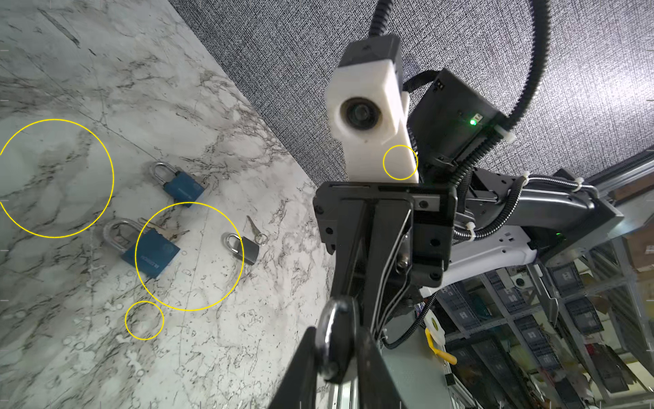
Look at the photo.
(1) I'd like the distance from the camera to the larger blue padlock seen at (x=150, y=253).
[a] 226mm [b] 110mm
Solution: [a] 226mm
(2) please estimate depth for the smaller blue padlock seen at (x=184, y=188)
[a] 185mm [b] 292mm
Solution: [b] 292mm
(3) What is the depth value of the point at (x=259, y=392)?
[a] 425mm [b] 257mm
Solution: [b] 257mm
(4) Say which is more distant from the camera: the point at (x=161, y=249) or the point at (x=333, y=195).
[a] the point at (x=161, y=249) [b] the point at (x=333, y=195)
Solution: [a] the point at (x=161, y=249)
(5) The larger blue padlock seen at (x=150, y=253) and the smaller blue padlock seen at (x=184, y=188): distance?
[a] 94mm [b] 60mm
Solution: [a] 94mm
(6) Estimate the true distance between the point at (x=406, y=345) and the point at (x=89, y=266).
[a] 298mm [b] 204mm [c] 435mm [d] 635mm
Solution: [d] 635mm
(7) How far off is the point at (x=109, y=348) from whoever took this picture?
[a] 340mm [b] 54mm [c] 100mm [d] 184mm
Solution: [d] 184mm
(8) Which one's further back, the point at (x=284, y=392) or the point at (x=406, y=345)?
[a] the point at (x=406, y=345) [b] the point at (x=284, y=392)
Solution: [a] the point at (x=406, y=345)
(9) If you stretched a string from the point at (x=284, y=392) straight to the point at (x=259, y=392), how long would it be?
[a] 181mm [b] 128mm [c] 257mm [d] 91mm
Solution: [c] 257mm
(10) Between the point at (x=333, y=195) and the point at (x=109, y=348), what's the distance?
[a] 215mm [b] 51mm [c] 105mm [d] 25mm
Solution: [a] 215mm
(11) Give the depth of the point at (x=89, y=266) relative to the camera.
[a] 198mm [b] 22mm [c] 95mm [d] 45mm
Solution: [a] 198mm
